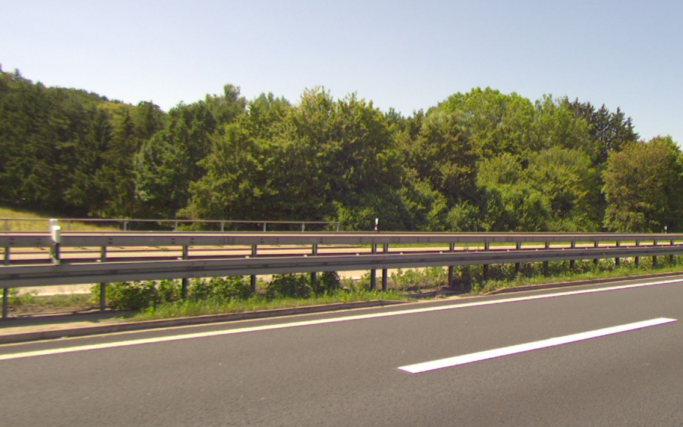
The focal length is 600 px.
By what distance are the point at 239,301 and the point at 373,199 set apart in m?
24.3

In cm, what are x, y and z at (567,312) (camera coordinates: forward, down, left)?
(1041, 172, -411)

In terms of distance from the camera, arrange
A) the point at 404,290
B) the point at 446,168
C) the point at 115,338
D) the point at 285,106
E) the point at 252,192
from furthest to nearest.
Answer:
1. the point at 446,168
2. the point at 285,106
3. the point at 252,192
4. the point at 404,290
5. the point at 115,338

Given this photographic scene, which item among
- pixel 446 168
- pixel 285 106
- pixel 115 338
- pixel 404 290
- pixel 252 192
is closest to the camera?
pixel 115 338

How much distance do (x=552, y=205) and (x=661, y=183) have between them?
624 inches

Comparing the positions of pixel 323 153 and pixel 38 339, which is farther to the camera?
pixel 323 153

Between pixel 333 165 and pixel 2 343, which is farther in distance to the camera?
pixel 333 165

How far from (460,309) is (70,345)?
21.0 ft

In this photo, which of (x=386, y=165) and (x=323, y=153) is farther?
(x=386, y=165)

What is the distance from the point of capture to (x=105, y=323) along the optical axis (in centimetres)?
958

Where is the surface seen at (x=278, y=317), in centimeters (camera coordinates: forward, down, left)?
(1044, 172, 107)

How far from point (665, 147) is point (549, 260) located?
146 ft

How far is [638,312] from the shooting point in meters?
10.1

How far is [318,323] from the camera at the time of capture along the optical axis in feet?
31.9

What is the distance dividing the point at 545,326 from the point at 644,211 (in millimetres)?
50568

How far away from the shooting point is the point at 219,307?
10.6 meters

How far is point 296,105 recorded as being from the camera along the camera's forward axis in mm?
37451

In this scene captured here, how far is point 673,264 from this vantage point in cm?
2030

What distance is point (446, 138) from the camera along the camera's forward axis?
136 feet

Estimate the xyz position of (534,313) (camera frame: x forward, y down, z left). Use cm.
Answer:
(1028, 172, -343)

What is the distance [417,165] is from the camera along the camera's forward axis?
40.0 m

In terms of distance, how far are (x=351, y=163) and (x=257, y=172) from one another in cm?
569

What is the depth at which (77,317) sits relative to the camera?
9886mm
